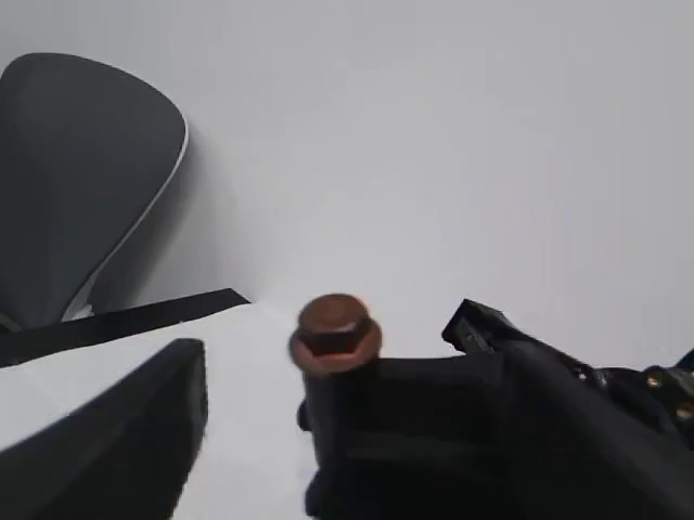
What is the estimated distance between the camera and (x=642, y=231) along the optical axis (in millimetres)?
612

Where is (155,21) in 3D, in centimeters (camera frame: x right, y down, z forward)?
(-34.4, -38.6, 96.5)

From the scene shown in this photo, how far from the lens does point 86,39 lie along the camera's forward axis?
106.4 cm

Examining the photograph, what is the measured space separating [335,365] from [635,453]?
0.071m

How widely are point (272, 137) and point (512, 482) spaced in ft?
2.593

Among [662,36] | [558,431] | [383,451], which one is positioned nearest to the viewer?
[558,431]

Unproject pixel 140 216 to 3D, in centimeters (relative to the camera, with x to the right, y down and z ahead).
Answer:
(-33.2, -3.3, 86.0)

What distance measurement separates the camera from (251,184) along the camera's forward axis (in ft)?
2.917

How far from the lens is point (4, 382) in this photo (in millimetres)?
540

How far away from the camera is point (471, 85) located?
68.8cm

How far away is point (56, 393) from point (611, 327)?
2.024ft

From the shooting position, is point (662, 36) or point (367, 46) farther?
point (367, 46)

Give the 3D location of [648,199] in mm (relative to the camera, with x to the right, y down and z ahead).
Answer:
(336, -41, 604)

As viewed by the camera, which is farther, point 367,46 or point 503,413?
point 367,46

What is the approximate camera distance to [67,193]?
93.1 centimetres

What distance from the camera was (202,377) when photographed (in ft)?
0.387

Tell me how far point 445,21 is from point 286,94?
26.8cm

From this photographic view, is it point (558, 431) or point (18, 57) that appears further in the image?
point (18, 57)

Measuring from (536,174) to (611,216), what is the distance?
0.318 feet

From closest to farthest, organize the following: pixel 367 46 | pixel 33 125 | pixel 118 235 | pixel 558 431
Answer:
pixel 558 431 < pixel 367 46 < pixel 118 235 < pixel 33 125

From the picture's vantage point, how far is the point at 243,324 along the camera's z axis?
0.821 metres

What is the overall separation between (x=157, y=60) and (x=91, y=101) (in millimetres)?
144

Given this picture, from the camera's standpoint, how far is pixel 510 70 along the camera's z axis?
0.660 metres
